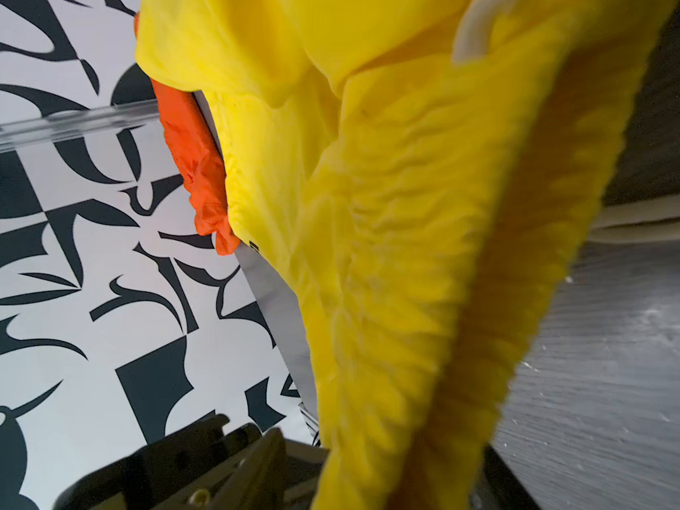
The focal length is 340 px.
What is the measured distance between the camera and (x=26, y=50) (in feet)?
1.96

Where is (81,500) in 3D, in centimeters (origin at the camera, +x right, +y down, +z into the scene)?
(-8.6, 7.8, 12.3)

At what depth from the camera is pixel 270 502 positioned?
0.08m

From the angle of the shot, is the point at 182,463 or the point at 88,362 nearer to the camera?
the point at 182,463

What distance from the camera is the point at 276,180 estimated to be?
265 millimetres

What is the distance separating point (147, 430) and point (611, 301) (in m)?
0.84

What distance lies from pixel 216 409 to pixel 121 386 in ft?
0.61

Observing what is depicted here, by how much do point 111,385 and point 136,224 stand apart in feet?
1.03

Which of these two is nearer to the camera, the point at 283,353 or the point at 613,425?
the point at 613,425

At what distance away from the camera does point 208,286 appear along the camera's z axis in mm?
812

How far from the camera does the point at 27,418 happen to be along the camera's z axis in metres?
0.67

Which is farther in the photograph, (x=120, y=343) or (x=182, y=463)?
(x=120, y=343)

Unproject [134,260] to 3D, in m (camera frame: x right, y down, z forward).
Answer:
(-0.436, 0.009, 0.775)

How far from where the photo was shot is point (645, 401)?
10.0 cm

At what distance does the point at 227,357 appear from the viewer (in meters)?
0.80

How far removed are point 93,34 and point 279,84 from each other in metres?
0.64

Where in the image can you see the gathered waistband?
(408,262)

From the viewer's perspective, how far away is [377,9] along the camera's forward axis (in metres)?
0.10
